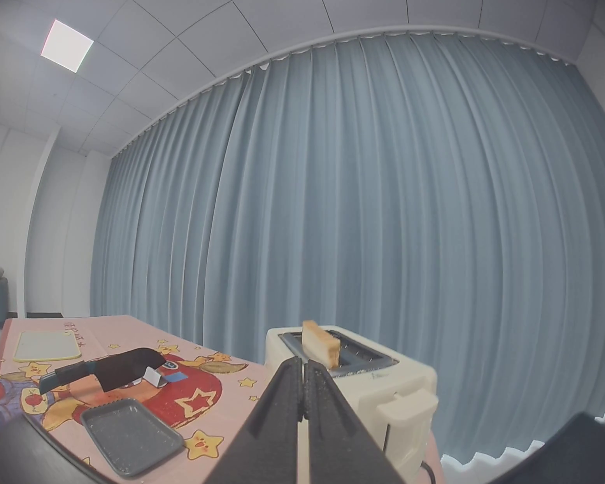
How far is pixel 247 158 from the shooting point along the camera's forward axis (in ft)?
4.124

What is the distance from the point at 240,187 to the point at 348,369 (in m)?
1.312

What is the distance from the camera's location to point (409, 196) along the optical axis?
0.880 metres

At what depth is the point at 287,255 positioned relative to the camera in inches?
41.42

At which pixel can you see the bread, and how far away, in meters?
[319, 343], 0.179 meters

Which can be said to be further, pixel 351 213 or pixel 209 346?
pixel 209 346

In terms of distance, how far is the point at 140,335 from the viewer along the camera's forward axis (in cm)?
53.3

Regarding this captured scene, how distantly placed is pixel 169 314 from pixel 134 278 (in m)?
0.744

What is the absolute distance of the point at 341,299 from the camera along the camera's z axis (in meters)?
0.898

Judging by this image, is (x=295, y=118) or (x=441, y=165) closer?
(x=441, y=165)

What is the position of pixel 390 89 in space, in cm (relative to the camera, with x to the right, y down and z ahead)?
(52.0, -92.5, 99.8)

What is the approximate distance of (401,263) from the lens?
849 millimetres

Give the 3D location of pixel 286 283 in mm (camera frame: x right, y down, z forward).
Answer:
(-85, 211, 1027)

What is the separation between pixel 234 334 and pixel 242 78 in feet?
6.936

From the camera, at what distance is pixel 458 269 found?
74.7cm

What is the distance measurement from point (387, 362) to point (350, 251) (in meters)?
0.785

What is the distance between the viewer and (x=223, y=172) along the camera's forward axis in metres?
1.306

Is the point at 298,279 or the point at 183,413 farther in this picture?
the point at 298,279
